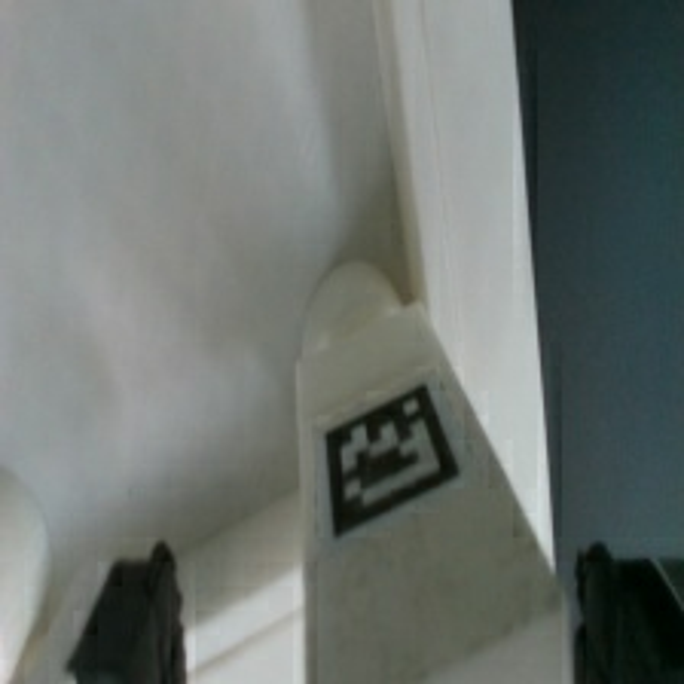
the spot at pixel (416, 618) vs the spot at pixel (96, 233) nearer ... spot at pixel (416, 618)
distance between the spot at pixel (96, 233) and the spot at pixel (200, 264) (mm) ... 28
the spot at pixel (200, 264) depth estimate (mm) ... 139
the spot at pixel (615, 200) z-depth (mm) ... 155
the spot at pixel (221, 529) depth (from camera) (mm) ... 155
